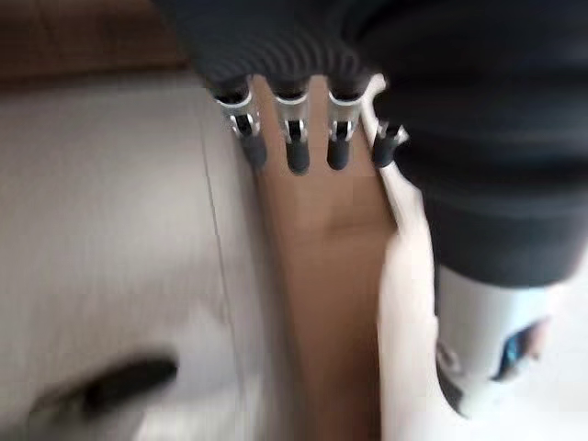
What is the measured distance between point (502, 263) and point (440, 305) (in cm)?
2.5

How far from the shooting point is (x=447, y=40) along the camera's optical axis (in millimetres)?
44

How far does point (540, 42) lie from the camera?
0.038 m

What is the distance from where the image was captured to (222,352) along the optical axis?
515 mm

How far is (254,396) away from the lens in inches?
20.13

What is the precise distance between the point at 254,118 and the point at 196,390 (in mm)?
506

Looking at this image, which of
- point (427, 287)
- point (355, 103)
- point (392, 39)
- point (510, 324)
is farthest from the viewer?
point (427, 287)

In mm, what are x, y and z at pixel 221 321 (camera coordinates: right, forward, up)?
(-143, 525, -154)

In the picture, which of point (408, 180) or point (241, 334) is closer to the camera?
point (408, 180)

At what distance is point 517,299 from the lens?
6.6 cm

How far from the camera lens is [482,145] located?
50 millimetres

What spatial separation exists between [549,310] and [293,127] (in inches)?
5.34

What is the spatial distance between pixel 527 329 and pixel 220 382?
532 mm

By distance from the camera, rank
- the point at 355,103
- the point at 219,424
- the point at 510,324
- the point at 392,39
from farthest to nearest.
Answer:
the point at 219,424 → the point at 355,103 → the point at 510,324 → the point at 392,39

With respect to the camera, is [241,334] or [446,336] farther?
[241,334]

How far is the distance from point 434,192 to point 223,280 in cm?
51.7

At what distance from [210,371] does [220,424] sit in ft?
0.291

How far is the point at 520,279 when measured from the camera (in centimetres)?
6.3

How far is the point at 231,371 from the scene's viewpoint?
0.512 meters

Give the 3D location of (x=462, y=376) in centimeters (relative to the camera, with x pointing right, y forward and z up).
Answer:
(4.8, 8.5, -4.1)

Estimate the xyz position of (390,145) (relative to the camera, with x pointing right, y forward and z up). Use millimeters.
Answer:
(52, 167, 53)

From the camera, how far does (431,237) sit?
71 millimetres

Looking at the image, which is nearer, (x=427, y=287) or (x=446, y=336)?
(x=446, y=336)
